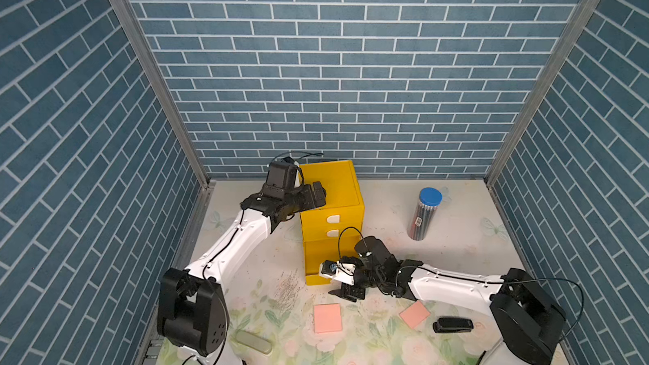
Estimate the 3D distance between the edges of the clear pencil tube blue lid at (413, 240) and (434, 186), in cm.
20.9
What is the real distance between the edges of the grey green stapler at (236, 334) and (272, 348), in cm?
11.0
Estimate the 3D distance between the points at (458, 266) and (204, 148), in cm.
101.5
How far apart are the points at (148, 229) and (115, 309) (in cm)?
23.8
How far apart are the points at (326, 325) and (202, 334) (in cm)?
46.0
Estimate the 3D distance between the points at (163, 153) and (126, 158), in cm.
18.8
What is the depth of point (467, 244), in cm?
104.9
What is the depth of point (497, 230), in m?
1.090
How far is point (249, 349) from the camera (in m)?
0.810
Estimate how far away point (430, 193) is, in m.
0.927
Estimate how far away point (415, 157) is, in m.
1.184
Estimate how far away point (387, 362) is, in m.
0.814
